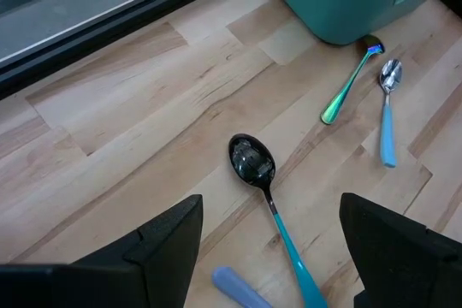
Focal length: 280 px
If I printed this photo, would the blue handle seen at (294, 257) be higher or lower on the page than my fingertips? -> lower
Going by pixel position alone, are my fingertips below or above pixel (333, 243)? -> above
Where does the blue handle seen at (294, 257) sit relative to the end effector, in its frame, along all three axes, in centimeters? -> right: 3.4 cm / down: 12.2 cm / forward: 11.4 cm
